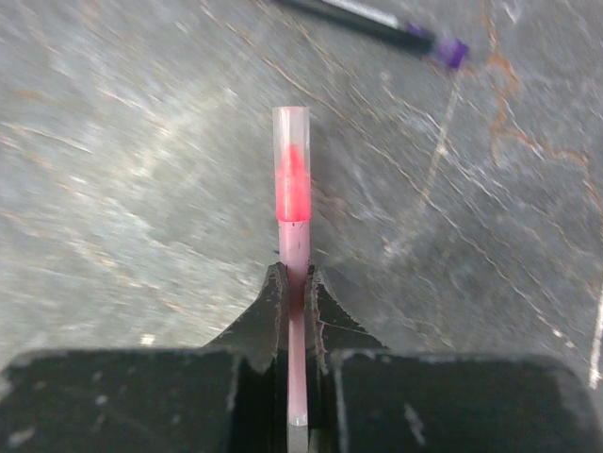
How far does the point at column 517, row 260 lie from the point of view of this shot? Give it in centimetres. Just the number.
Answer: 16
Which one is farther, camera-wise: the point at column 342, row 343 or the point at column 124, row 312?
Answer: point at column 124, row 312
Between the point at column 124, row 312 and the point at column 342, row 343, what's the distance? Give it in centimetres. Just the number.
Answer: 12
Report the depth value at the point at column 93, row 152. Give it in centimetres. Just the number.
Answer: 16
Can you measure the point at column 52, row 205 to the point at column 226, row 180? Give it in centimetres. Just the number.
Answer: 7
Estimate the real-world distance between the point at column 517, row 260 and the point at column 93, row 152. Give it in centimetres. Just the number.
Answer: 18
